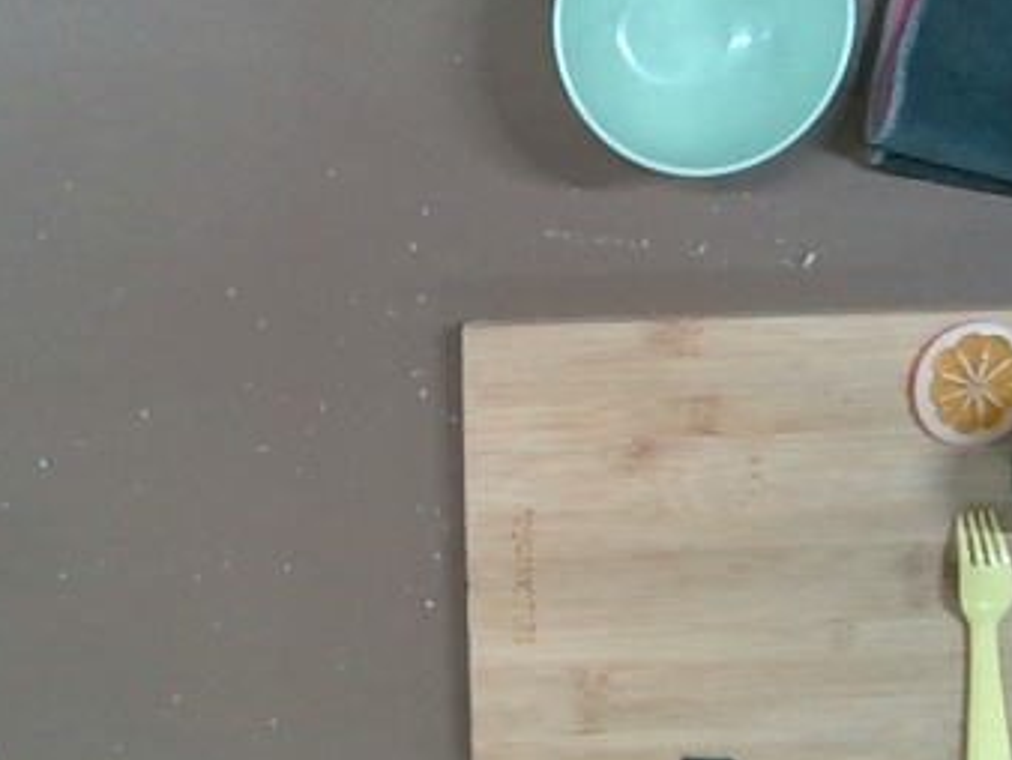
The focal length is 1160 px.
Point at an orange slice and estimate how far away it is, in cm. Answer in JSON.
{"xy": [971, 387], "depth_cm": 52.4}
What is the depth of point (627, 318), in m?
0.526
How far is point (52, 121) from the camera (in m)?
0.518
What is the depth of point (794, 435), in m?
0.533
